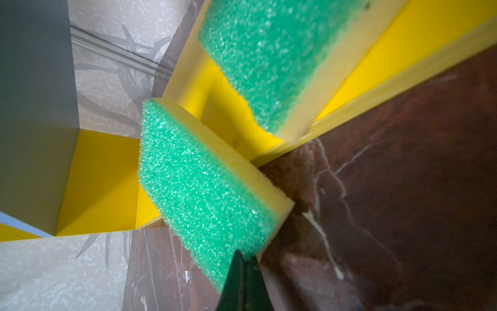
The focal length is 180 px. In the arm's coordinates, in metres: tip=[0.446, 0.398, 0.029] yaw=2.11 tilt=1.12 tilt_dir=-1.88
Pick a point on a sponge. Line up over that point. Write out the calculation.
Sponge: at (221, 206)
Spot straight below the gripper: (240, 256)
Error right in the picture ≈ 0.009 m, after correcting for the viewing angle (in raw pixels, the point is left of the landing spot)
Error up in the picture ≈ 0.024 m
Picture right, in the arm's axes = (cos(yaw), sin(yaw)) = (cos(2.11), sin(2.11)) = (-0.513, 0.858)
Picture up, in the arm's axes = (-sin(yaw), cos(yaw)) = (-0.858, -0.513)
Move = error right × picture right + error up × picture up = 0.009 × (-0.513, 0.858) + 0.024 × (-0.858, -0.513) = (-0.025, -0.005) m
New position = tip + move = (0.446, 0.398) + (-0.025, -0.005) = (0.421, 0.393) m
Length of the move = √((-0.025)² + (-0.005)²) = 0.025 m
Already lined up (within 0.02 m)? 0.025 ≥ 0.02, so no
